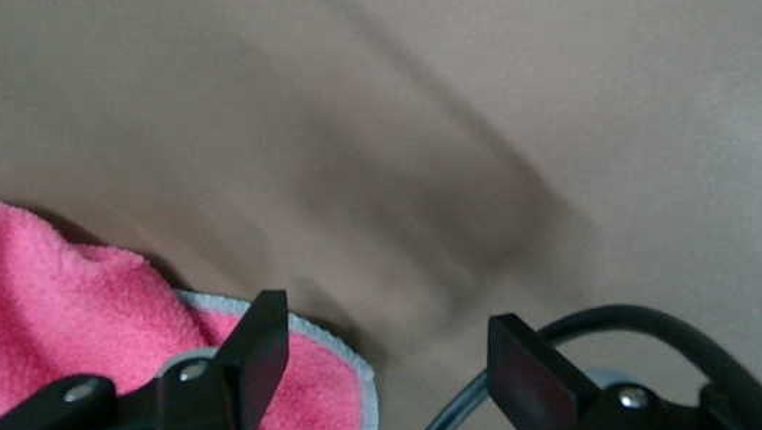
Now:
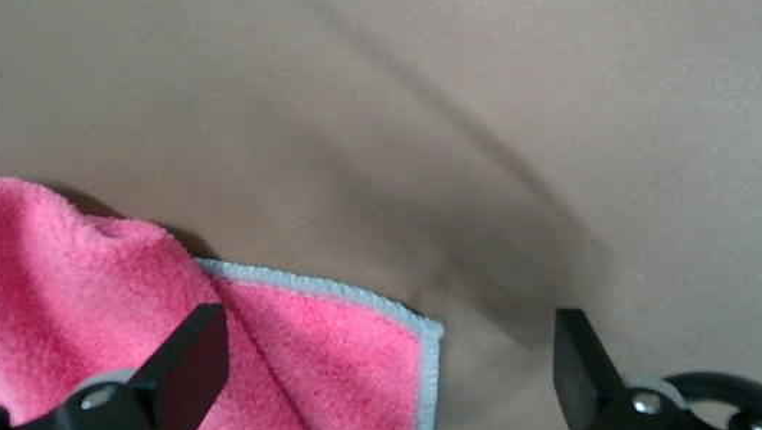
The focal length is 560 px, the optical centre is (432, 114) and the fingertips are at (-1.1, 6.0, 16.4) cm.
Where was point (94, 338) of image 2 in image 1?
[73, 355]
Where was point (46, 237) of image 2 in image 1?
[32, 260]
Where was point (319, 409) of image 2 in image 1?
[270, 429]
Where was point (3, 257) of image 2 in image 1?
out of view
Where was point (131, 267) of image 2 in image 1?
[118, 288]
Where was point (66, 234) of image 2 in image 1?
[53, 258]
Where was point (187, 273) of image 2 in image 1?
[168, 293]
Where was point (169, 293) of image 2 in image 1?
[152, 311]
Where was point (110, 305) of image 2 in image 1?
[93, 324]
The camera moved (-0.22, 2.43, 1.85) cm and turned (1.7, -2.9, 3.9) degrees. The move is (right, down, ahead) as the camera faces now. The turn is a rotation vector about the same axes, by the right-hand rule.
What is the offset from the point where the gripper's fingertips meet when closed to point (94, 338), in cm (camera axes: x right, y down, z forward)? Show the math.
Same point in image 1: (73, 355)
Lens distortion: small
Without the rotation = (73, 355) rotated by (-1.7, 2.9, -3.9) degrees = (124, 390)
Shift in y = 390 − 338 = 52 px
Pixels from centre = 390 − 114 = 276 px
Depth = (focal length × move down − pixels from centre × move ahead) ÷ shift = (560 × 2.43 − 276 × 1.85) ÷ 52 = (1360.8 − 510.6) ÷ 52 = 850.2 ÷ 52 = 16.4 cm
Right of the camera ≈ -10.1 cm
Down from the camera ≈ 6.6 cm
Offset = (right, down, depth) − fingertips = (-10.1, 6.6, 16.4) − (-1.1, 6.0, 16.4) = (-9.0, 0.6, 0.0) cm
Would closing now pinch that exact spot? no
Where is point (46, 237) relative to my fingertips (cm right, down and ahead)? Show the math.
Same point in image 1: (32, 260)
Lens distortion: small
Without the rotation = (32, 260) rotated by (-1.7, 2.9, -3.9) degrees = (81, 298)
Shift in y = 298 − 237 = 61 px
Pixels from centre = 298 − 114 = 184 px
Depth = (focal length × move down − pixels from centre × move ahead) ÷ shift = (560 × 2.43 − 184 × 1.85) ÷ 61 = (1360.8 − 340.4) ÷ 61 = 1020.4 ÷ 61 = 16.7 cm
Right of the camera ≈ -11.7 cm
Down from the camera ≈ 3.7 cm
Offset = (right, down, depth) − fingertips = (-11.7, 3.7, 16.7) − (-1.1, 6.0, 16.4) = (-10.6, -2.3, 0.3) cm
Would closing now pinch that exact spot? no
